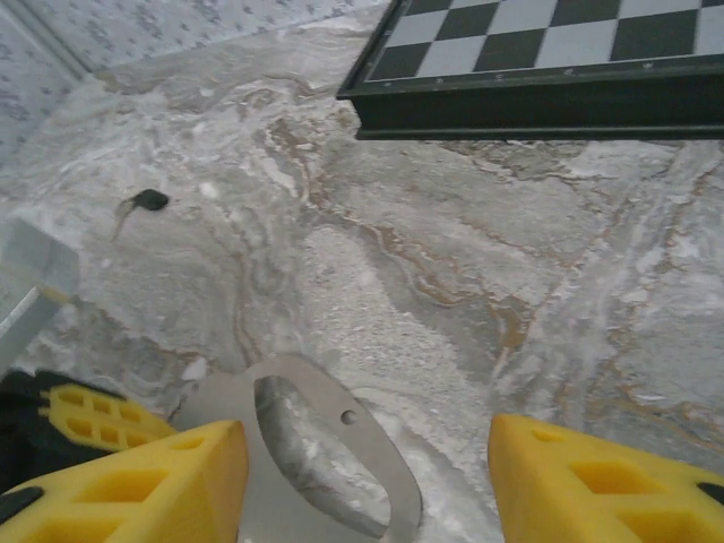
- Under 23 centimeters from the camera, the point at (24, 216)? (Y/N)
- N
- How far from the camera would you say the point at (165, 111) is (centimeters)? Roughly is fine.
- Approximately 52 centimeters.
- i need the depth for the point at (336, 260)
I need it in centimeters. Roughly is fine.
- The point at (336, 260) sits about 30 centimeters away.
- What depth does the camera see the point at (184, 417) at (centimeters)? Roughly is fine.
- The point at (184, 417) sits about 27 centimeters away.
- Give me the range from the camera to the point at (207, 333). I need it in centimeters. Roughly is fine.
- 30 centimeters from the camera.
- The point at (312, 85) vs the point at (373, 479): is the first one nearer the camera? (Y/N)
- N
